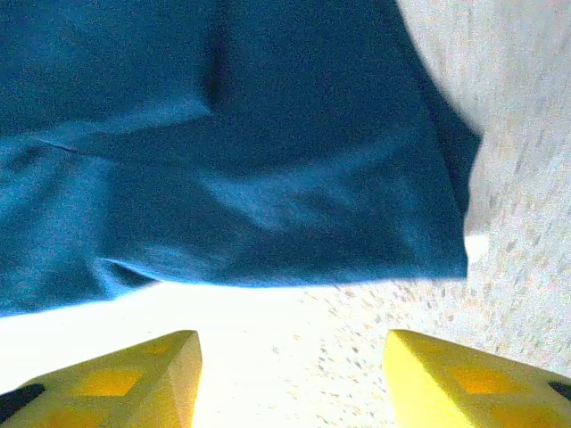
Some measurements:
**Question:** What movement along the gripper's own three axes takes its tips to the navy cloth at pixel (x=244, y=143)? Answer in a sentence.
**Answer:** Travel 2.1 cm to the left, 3.3 cm up and 8.7 cm forward.

